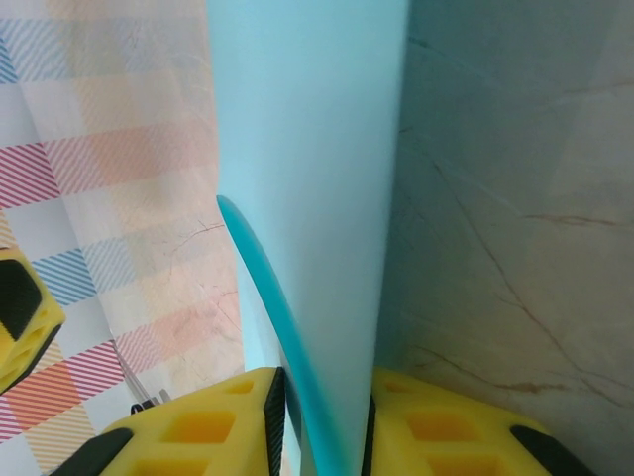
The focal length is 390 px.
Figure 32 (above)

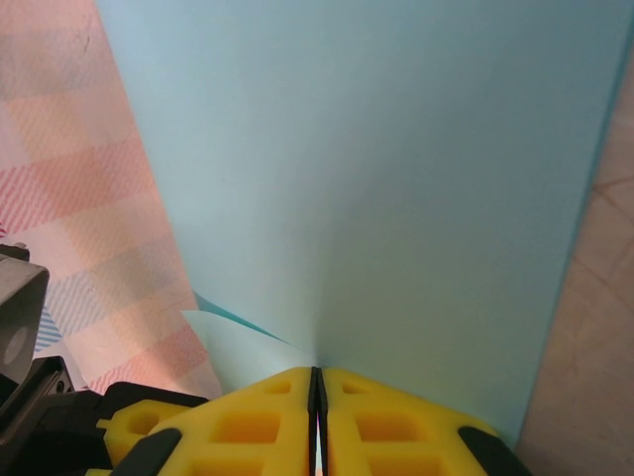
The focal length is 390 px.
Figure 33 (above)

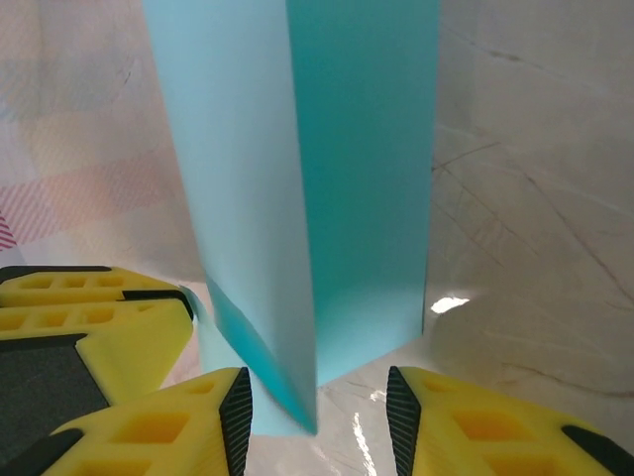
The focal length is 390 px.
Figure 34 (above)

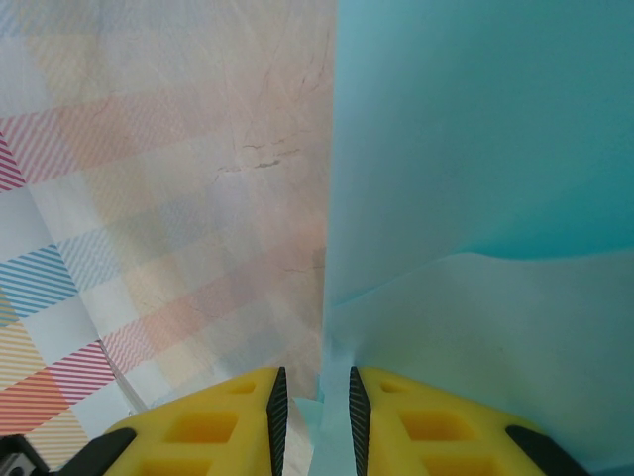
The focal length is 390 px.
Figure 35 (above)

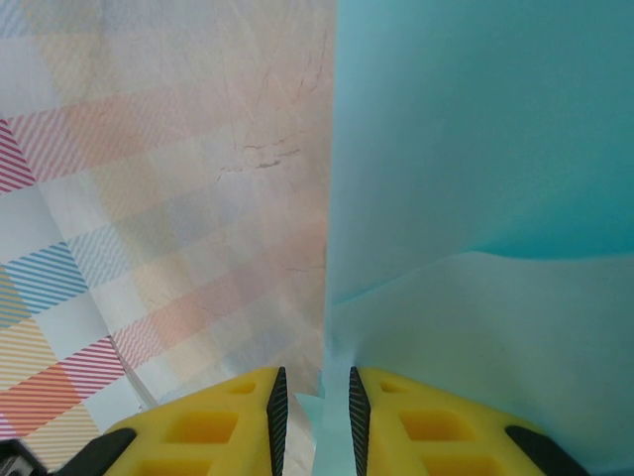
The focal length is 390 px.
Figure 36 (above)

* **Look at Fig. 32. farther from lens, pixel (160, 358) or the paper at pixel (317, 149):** Pixel (160, 358)
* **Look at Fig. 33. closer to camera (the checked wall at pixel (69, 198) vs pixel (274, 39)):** Pixel (274, 39)
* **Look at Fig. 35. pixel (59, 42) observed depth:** 16.2 cm
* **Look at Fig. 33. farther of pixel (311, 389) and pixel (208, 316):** Pixel (208, 316)
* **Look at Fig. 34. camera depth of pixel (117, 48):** 14.5 cm
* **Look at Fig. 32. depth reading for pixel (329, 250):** 8.4 cm
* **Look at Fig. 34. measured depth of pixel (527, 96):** 6.2 cm
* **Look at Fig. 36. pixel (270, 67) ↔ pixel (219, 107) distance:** 2.4 cm
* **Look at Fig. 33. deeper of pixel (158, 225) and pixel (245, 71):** Pixel (158, 225)
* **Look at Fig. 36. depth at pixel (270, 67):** 7.4 cm
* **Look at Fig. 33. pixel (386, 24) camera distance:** 4.9 cm
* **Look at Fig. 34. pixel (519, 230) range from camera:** 7.0 cm
